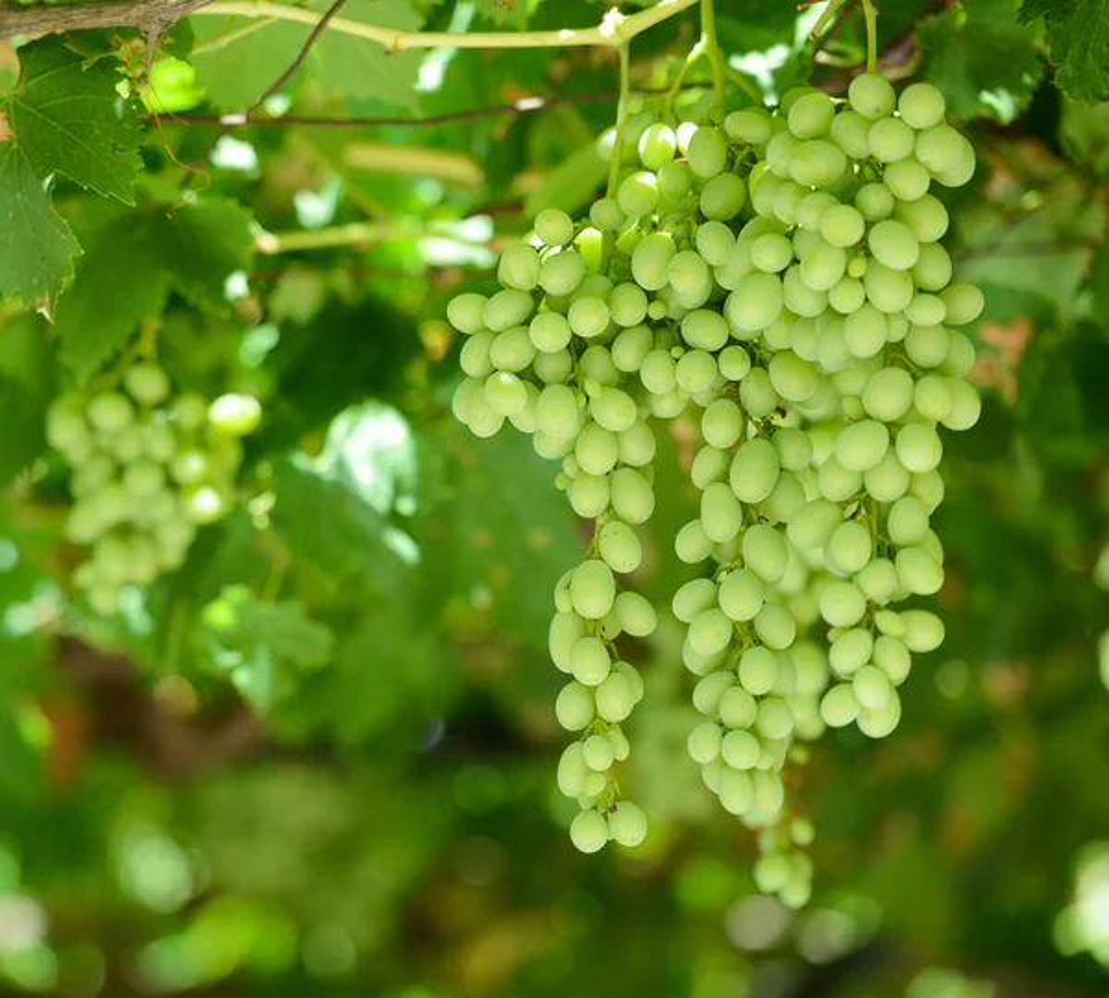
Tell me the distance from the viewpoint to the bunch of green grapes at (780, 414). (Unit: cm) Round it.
about 70 cm
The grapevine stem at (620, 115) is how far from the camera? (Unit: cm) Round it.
about 73 cm
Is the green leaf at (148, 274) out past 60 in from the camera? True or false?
false
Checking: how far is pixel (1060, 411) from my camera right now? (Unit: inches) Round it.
about 39 in
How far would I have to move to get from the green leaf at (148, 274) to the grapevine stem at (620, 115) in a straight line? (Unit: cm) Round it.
about 26 cm
